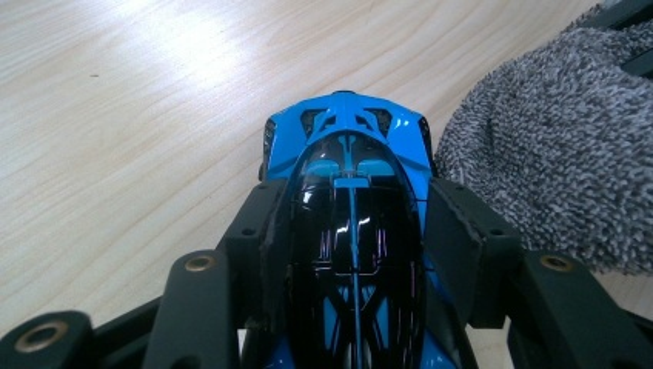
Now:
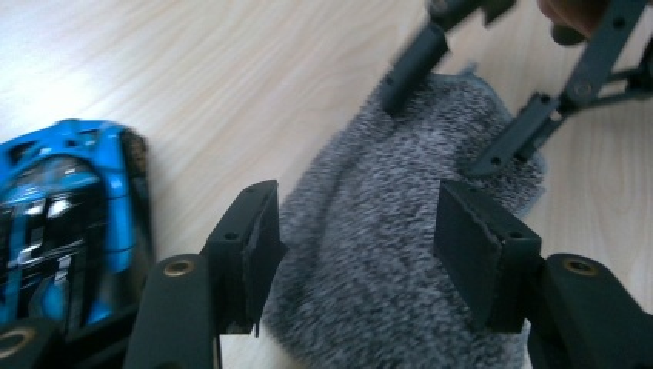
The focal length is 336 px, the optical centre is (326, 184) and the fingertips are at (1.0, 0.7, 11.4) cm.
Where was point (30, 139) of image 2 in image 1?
[316, 106]
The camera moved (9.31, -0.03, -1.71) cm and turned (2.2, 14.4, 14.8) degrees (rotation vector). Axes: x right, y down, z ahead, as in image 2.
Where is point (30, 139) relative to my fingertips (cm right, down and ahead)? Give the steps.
Match in image 1: (316, 106)
Lens distortion: small
Corrected for the turn = (316, 106) rotated by (-2.2, -14.4, -14.8) degrees = (211, 133)
Parallax in x = 211 - 30 = 181 px
Pixels from centre = 211 - 326 = -115 px
Depth = (focal length × move right - pixels from centre × move ahead) / parallax = (336 × 9.31 - (-115) × (-1.71)) / 181 = (3128.16 - 196.65) / 181 = 2931.51 / 181 = 16.2 cm
Right of the camera ≈ -14.5 cm
Down from the camera ≈ -2.2 cm
From the fingertips = (right, down, depth) - fingertips = (-14.5, -2.2, 16.2) - (1.0, 0.7, 11.4) = (-15.5, -2.9, 4.8) cm
Between the fingers? no
